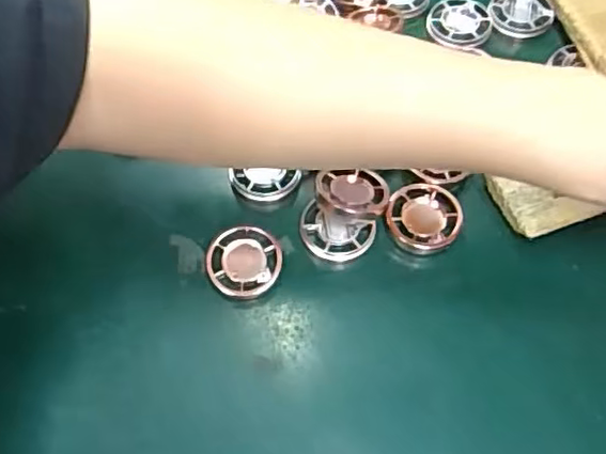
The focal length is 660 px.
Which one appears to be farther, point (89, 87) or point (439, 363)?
point (439, 363)

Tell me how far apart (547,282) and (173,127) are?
0.20 meters

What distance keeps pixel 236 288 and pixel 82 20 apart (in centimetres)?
14.6

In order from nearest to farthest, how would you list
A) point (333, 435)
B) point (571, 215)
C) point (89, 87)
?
point (89, 87) < point (333, 435) < point (571, 215)

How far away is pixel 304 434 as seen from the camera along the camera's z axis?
0.30 meters

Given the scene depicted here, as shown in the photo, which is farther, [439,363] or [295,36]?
[439,363]

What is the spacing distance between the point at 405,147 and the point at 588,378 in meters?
0.15

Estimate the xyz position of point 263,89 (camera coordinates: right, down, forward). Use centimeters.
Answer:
(-1.7, -5.8, 27.6)

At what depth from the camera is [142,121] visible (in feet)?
0.92

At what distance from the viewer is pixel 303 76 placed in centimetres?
27.4

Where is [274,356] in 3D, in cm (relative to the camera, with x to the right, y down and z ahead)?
(-1.4, 6.4, 32.2)

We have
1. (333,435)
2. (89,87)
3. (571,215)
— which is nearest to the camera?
(89,87)

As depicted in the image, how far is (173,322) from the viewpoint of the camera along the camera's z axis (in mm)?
330

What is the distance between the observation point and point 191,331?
0.33 m

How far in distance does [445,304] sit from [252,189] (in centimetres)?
11.9

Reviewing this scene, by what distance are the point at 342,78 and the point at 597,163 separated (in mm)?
108

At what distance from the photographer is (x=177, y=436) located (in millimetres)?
302

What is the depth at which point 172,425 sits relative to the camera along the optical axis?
304 mm

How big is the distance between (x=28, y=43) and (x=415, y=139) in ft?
0.52

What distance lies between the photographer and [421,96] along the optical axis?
27.5 cm

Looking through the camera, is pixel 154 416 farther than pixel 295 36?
Yes

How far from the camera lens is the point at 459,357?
0.33 metres

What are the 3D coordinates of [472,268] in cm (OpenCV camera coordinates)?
(8.9, 2.2, 35.1)
